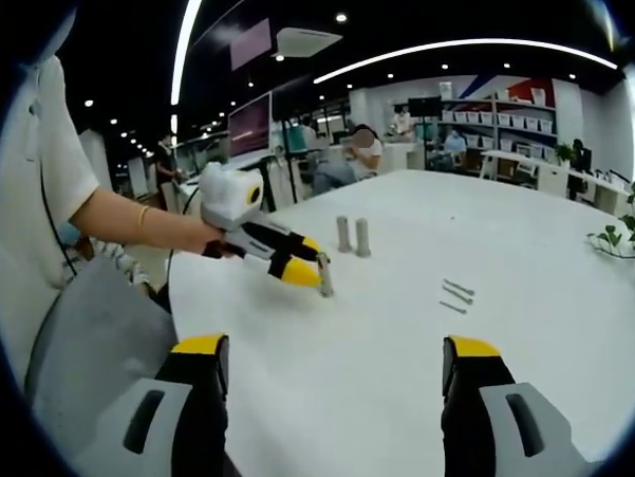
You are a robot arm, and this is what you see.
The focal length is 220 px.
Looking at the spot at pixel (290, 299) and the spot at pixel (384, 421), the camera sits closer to the spot at pixel (384, 421).
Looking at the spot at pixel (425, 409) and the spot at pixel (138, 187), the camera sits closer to the spot at pixel (425, 409).
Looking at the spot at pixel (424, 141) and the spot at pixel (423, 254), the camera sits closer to the spot at pixel (423, 254).
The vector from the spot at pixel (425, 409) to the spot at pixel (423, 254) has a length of 269 mm.
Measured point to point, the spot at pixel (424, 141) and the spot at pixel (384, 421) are 4149 mm apart.
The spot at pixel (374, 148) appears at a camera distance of 2243 mm.
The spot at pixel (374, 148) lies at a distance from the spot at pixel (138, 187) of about 4783 mm.
